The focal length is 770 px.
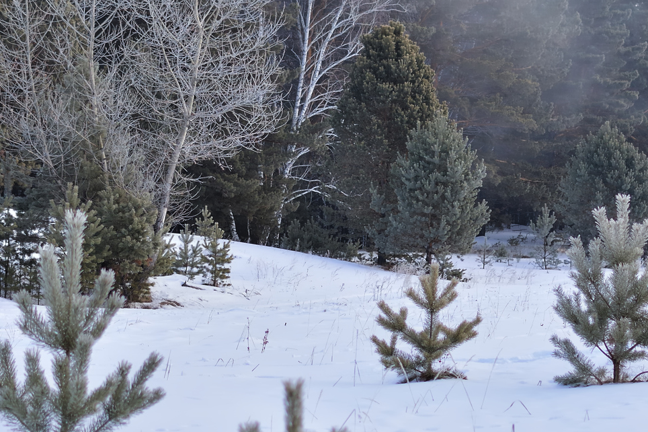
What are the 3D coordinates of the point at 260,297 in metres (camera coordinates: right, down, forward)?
(-1.05, 1.34, 13.38)

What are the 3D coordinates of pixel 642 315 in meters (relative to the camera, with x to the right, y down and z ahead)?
(2.26, 0.70, 5.39)

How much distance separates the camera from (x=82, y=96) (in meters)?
15.2

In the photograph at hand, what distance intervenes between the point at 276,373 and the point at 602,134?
18461 millimetres

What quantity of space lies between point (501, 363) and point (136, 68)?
13.8m

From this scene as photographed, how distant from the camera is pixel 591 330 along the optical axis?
5.45 meters

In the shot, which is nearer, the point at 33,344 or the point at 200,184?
the point at 33,344

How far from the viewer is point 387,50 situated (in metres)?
17.4

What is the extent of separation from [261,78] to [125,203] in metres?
6.75

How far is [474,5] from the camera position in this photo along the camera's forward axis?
27.4 metres

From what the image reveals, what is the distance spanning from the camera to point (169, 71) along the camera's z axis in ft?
51.1

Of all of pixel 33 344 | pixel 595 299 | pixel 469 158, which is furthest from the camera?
pixel 469 158

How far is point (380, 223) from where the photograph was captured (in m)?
17.5

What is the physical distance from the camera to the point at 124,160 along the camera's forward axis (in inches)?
537

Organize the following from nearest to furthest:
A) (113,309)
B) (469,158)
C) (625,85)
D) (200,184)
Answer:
(113,309)
(469,158)
(200,184)
(625,85)

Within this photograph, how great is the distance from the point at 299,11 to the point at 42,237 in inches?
566

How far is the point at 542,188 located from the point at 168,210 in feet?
53.7

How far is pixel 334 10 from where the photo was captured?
81.6 ft

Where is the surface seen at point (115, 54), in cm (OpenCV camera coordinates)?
(-503, -392, 1872)

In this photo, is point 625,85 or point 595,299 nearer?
point 595,299

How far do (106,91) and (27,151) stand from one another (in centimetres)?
198

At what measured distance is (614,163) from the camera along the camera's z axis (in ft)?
70.1

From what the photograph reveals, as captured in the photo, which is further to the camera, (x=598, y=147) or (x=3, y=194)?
(x=598, y=147)
